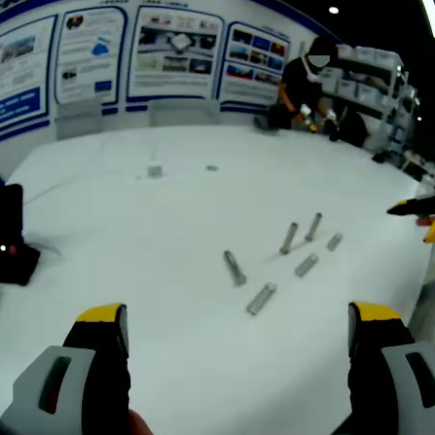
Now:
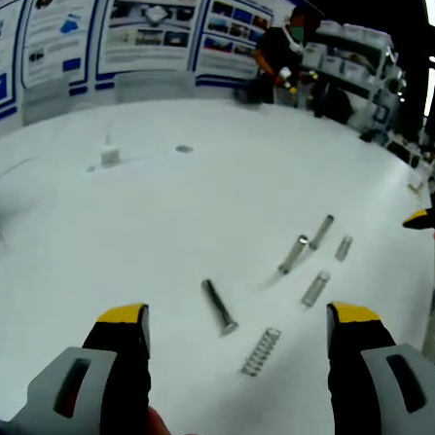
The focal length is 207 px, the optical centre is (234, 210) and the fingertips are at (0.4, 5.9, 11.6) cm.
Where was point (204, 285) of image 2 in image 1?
[224, 254]
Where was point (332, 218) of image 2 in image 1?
[320, 215]
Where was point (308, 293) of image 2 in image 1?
[300, 266]
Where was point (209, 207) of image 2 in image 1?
[233, 208]
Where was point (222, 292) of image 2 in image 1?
[237, 260]
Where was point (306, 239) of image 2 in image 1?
[298, 224]
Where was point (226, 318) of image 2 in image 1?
[238, 273]
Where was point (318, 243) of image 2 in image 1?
[313, 236]
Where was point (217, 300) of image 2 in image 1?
[233, 261]
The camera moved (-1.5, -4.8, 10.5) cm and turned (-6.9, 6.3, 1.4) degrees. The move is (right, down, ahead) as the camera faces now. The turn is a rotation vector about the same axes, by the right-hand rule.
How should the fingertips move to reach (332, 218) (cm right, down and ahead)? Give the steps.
Same point in image 1: (320, 215)
Lens distortion: small
Without the rotation = (320, 215) rotated by (6.9, -6.3, -1.4) degrees = (294, 189)
Disparity in x = 294 - 332 = -38 px
Pixels from centre = 294 - 234 = 60 px
Depth = (focal length * move right - pixels from centre * move ahead) / disparity = (207 * (-1.5) - 60 * 10.5) / (-38) = (-310.5 - 630) / (-38) = -940.5 / (-38) = 24.8 cm
Right of the camera: about 12.8 cm
Down from the camera: about 1.1 cm
From the fingertips = (right, down, depth) - fingertips = (12.8, 1.1, 24.8) - (0.4, 5.9, 11.6) = (12.4, -4.8, 13.2) cm
Between the fingers? no
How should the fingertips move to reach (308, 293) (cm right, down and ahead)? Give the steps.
Same point in image 1: (300, 266)
Lens distortion: too large to triangulate
Depth: about 21.4 cm
Right of the camera: about 8.4 cm
Down from the camera: about 9.6 cm
From the fingertips = (right, down, depth) - fingertips = (8.4, 9.6, 21.4) - (0.4, 5.9, 11.6) = (8.0, 3.7, 9.8) cm
Between the fingers? no
